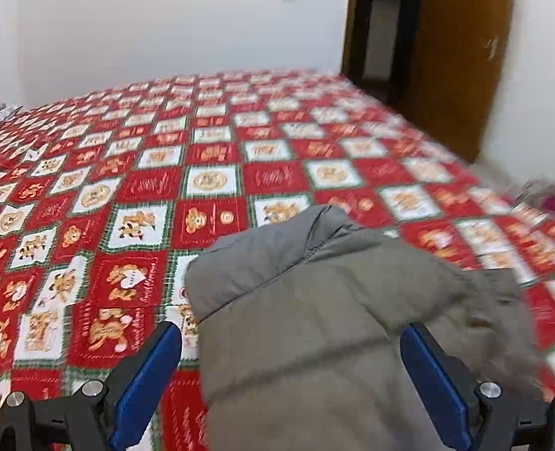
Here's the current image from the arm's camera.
<question>Please determine how far apart the spot at pixel (512, 74) and the spot at pixel (109, 312) are. [centimeters] Return JSON.</question>
<answer>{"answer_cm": 224.1}</answer>
<question>Which sits further from the lens, the spot at pixel (132, 159) or the spot at pixel (512, 74)? Return JSON.</question>
<answer>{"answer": "spot at pixel (512, 74)"}</answer>
<question>For this photo, is the spot at pixel (109, 312) or the spot at pixel (118, 221) closer to the camera? Return JSON.</question>
<answer>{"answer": "spot at pixel (109, 312)"}</answer>
